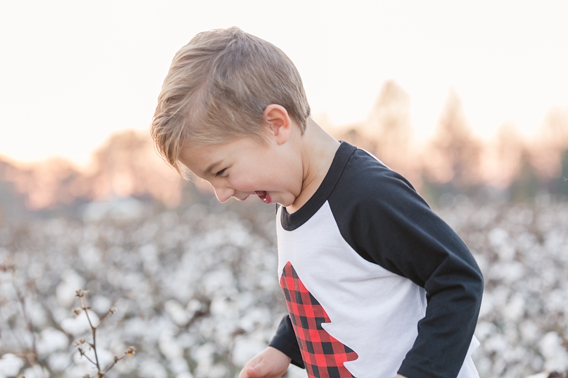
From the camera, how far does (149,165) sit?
16.7 m

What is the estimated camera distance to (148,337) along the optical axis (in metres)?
3.24

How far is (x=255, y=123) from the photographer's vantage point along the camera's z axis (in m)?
1.00

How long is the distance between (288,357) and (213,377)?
1391mm

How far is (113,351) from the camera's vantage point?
2.82 m

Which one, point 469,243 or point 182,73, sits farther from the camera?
point 469,243

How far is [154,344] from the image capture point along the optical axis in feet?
10.8

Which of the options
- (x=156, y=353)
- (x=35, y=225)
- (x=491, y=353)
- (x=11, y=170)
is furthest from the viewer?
(x=11, y=170)

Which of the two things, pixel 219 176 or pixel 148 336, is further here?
pixel 148 336

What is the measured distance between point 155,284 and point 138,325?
92 cm

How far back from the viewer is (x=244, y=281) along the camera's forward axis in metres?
4.23

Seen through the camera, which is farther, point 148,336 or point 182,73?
point 148,336

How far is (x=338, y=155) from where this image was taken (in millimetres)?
1054

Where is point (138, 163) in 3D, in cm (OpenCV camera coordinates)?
(-483, -85, 1692)

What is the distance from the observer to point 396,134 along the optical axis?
48.8 feet

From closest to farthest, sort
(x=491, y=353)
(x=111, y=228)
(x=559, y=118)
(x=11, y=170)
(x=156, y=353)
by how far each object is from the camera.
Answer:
1. (x=491, y=353)
2. (x=156, y=353)
3. (x=111, y=228)
4. (x=559, y=118)
5. (x=11, y=170)

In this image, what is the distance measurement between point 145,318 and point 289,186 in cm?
284

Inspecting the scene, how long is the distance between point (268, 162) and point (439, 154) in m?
19.5

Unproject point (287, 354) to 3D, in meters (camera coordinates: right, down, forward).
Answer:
(0.01, 0.43, 1.33)

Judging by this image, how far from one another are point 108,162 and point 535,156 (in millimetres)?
14755

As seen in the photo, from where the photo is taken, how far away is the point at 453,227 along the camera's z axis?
20.9 feet

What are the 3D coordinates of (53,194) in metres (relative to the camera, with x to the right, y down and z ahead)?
(-9.74, 0.22, 21.45)

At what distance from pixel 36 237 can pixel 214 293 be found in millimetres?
4241
